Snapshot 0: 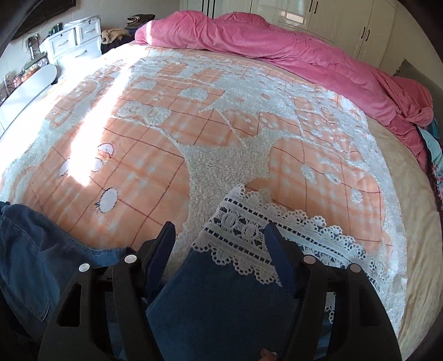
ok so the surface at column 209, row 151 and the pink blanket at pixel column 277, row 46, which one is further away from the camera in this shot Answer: The pink blanket at pixel column 277, row 46
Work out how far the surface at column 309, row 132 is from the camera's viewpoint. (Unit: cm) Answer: 25.4 cm
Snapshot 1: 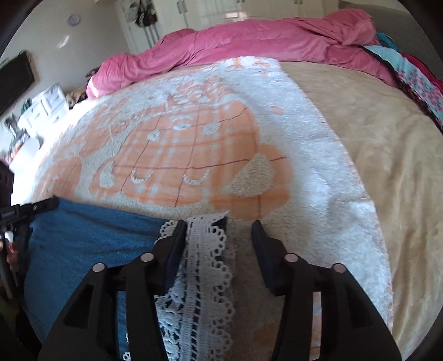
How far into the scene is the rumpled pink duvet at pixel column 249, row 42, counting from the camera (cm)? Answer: 44.9 cm
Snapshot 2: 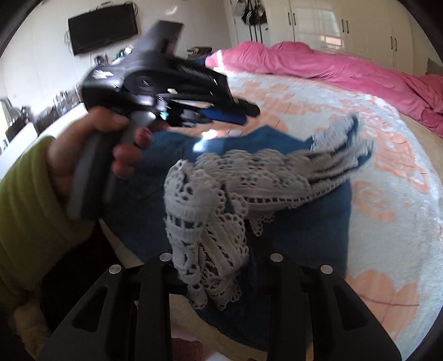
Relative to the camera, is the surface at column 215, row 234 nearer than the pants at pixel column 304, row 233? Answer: Yes
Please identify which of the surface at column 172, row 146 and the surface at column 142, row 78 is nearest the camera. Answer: The surface at column 142, row 78
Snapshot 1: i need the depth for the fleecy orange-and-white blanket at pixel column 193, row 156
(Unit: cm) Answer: 18.5 cm
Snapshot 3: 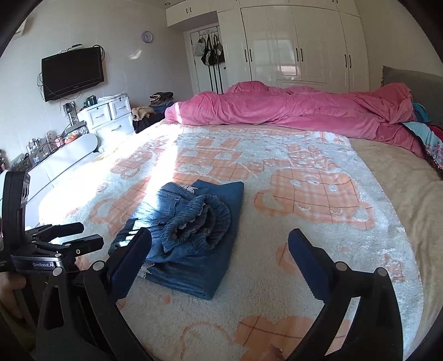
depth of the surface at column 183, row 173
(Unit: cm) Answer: 46.4 cm
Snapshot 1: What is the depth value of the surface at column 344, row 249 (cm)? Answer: 9.0 cm
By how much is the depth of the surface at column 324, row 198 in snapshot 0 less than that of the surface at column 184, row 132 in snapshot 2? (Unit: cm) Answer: 13.2 cm
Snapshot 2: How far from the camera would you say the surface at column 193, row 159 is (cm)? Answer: 22.1 cm
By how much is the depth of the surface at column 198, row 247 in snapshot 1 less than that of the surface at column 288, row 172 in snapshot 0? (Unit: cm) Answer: 10.7 cm
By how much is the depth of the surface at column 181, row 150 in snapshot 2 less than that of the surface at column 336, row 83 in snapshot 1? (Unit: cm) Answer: 3.9 cm
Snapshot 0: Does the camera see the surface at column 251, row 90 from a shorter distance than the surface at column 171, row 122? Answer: No
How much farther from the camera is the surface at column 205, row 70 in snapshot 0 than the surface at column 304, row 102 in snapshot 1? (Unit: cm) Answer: 14.1 cm
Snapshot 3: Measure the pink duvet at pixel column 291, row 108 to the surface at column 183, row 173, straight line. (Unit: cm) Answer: 60.9 cm
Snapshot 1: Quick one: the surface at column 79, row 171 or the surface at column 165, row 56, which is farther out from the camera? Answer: The surface at column 165, row 56
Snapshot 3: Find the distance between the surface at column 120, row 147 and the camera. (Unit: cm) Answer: 77.2 cm
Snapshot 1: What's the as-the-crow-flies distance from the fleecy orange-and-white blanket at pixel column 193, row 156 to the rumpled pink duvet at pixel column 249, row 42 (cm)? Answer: 55.9 cm
